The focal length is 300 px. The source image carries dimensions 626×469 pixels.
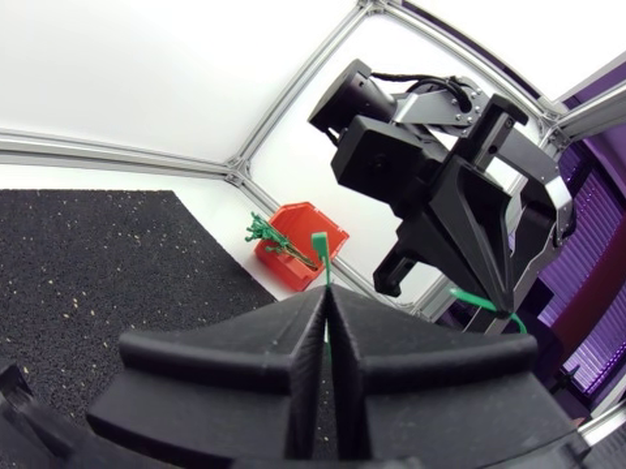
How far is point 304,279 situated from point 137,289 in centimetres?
33.1

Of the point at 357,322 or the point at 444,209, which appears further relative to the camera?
the point at 444,209

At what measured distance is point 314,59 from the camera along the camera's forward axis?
0.80 meters

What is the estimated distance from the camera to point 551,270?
6.820 feet

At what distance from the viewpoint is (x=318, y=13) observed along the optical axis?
664 millimetres

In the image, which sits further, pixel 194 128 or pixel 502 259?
pixel 194 128

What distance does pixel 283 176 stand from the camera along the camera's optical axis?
89.7 centimetres

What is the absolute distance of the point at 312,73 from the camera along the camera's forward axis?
32.09 inches

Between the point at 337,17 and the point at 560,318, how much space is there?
8.522 ft

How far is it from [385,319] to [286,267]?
0.53m

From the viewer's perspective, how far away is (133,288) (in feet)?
0.99

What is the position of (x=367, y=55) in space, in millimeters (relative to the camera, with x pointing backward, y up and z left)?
(-775, 546, -162)

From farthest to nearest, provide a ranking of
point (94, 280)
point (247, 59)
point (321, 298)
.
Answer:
1. point (247, 59)
2. point (94, 280)
3. point (321, 298)

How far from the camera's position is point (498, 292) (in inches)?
4.47

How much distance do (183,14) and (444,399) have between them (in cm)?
60.6

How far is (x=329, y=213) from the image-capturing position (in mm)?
870

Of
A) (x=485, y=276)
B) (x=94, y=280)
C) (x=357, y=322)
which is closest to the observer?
(x=357, y=322)

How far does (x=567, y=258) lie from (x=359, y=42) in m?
2.70

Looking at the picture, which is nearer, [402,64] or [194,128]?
[194,128]

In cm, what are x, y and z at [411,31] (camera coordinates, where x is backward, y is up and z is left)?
(-72.4, 62.6, -30.2)

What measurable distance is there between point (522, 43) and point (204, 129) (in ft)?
2.79

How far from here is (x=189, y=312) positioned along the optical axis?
34.3 centimetres

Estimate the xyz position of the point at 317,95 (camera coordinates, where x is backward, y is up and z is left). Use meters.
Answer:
(-0.834, 0.423, -0.011)
